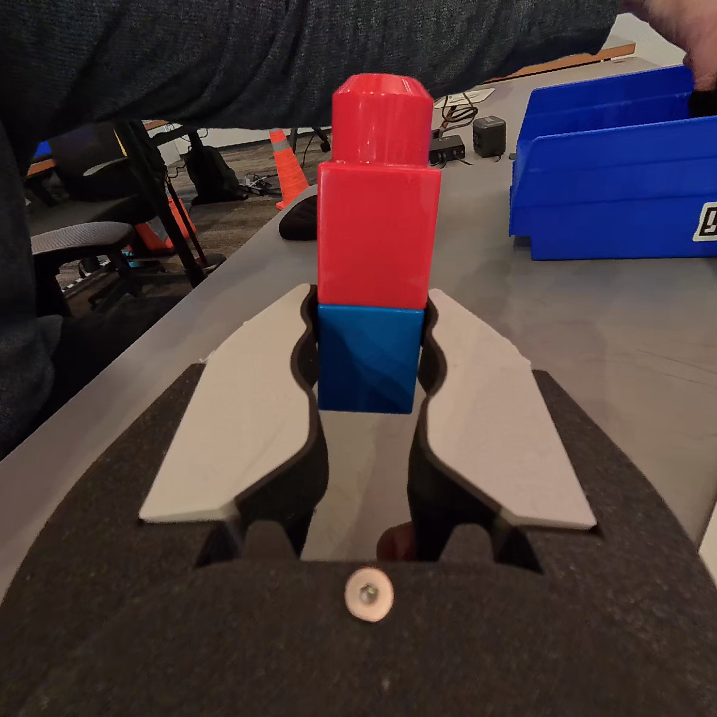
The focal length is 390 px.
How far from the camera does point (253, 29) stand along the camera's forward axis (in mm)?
297

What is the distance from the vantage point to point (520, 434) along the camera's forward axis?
0.251 feet

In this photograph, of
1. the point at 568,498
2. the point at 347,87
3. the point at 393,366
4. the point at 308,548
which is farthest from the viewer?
the point at 308,548

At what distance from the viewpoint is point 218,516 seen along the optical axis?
0.212ft

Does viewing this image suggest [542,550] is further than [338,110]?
No

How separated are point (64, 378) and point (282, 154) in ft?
8.872

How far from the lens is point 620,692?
0.146ft

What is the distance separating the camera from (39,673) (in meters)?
0.050

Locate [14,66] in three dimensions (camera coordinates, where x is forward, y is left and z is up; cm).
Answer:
(24.9, 22.8, 19.5)

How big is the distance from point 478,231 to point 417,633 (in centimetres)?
40.2

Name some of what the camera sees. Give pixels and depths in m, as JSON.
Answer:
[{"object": "office chair", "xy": [92, 247], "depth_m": 0.505}, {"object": "red block", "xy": [377, 212], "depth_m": 0.098}, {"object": "bin", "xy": [656, 182], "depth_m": 0.252}, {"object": "orange cone", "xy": [286, 167], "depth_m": 2.674}, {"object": "grey table", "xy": [581, 323], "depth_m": 0.260}]

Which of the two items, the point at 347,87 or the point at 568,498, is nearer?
the point at 568,498

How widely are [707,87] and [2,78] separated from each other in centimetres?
49.4

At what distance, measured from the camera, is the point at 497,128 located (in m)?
0.686

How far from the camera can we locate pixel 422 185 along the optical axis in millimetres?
94

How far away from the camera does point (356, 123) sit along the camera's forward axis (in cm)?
9.2

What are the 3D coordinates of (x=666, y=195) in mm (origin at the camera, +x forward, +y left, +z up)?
(256, -214, 114)

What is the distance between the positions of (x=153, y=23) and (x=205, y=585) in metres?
0.353
